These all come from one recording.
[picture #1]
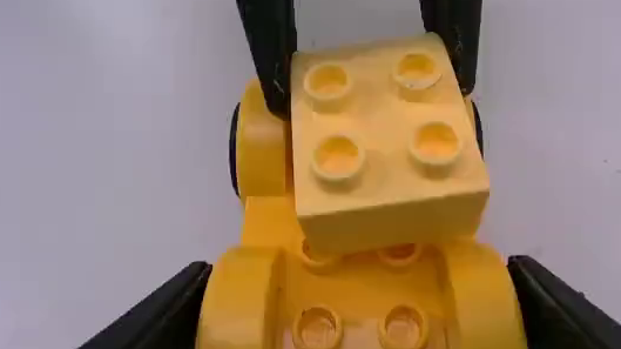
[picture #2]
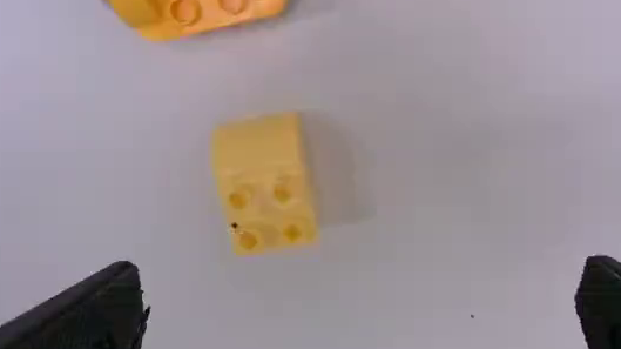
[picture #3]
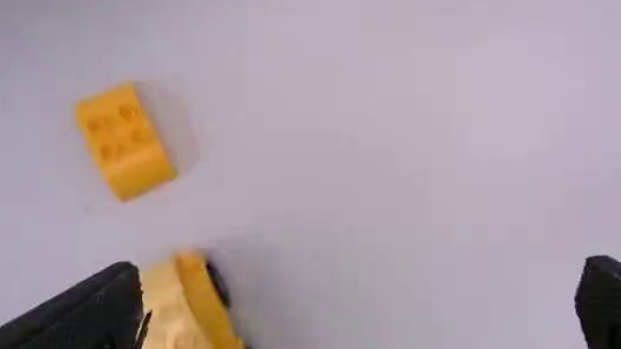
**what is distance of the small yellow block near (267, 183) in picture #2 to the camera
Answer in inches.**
6 inches

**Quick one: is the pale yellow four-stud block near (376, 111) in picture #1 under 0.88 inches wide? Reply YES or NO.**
NO

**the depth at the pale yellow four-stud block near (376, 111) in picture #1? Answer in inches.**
3 inches

